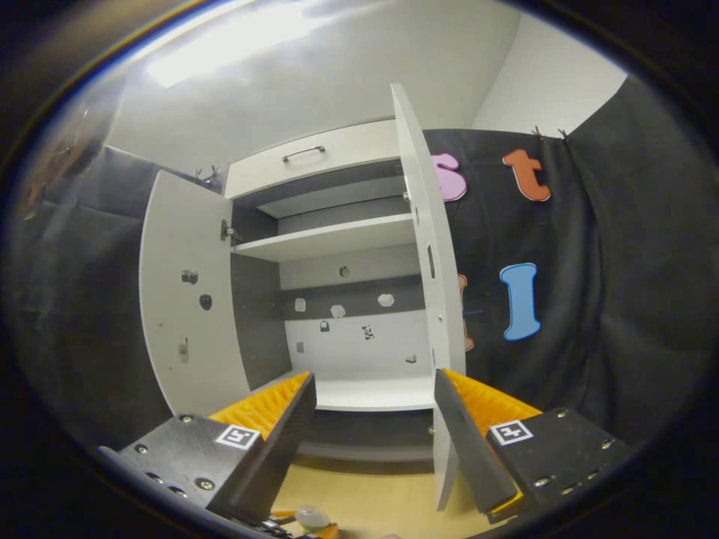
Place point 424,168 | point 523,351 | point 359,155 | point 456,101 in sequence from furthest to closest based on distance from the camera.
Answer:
point 456,101, point 523,351, point 359,155, point 424,168

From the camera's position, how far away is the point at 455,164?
2.594 ft

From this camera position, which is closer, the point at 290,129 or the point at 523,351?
the point at 523,351

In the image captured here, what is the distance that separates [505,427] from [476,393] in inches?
1.75

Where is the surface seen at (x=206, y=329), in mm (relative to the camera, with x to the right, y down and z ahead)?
(-339, 147, 437)

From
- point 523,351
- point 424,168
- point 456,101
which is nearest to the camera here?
point 424,168

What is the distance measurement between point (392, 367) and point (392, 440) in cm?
28.6

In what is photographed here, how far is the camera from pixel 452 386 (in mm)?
114

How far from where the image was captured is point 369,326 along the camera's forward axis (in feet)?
2.50

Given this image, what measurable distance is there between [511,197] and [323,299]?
0.82m

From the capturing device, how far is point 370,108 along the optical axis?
1.60 metres

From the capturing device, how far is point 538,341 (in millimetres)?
702

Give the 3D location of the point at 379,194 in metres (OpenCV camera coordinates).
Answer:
(0.061, -0.274, 0.733)

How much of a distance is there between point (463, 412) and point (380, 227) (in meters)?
0.49

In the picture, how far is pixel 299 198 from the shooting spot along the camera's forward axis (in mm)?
692

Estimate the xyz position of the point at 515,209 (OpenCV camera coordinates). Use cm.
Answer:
(58.1, -25.9, 74.0)

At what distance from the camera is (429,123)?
1.83 meters

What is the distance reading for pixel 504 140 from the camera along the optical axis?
2.484 ft

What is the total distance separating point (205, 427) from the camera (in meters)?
0.06

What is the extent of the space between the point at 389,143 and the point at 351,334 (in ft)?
2.15

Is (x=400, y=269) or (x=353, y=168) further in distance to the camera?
(x=400, y=269)

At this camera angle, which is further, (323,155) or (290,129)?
(290,129)

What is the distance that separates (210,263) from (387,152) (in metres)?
0.51
